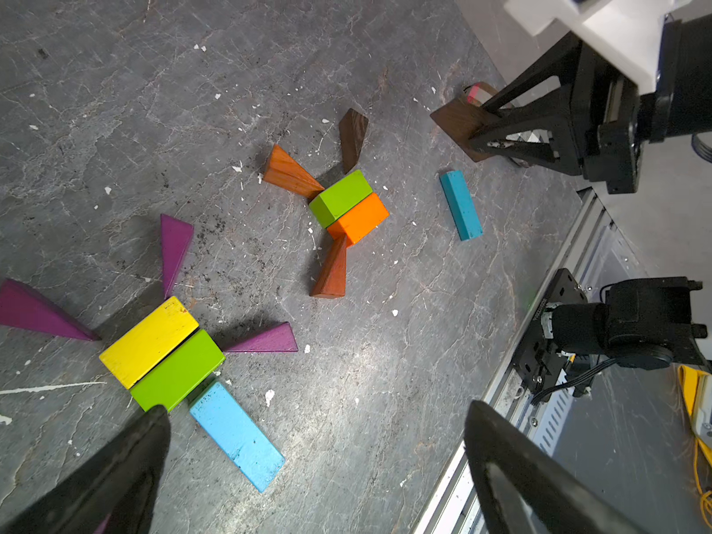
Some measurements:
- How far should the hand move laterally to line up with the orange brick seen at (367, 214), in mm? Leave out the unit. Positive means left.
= -54
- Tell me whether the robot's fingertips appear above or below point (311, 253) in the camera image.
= below
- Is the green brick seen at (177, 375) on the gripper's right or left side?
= left
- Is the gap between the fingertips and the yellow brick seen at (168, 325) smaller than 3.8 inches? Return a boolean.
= false
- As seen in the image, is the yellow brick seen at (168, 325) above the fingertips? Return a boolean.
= true
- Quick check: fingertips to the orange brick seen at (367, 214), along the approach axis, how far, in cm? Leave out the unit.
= 23.6
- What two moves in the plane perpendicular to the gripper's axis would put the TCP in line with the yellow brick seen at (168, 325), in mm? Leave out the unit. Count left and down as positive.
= [109, 54]
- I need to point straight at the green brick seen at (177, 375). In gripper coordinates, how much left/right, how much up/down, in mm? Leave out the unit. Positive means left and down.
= [101, 82]
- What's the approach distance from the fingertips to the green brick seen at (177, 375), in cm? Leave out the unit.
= 9.4
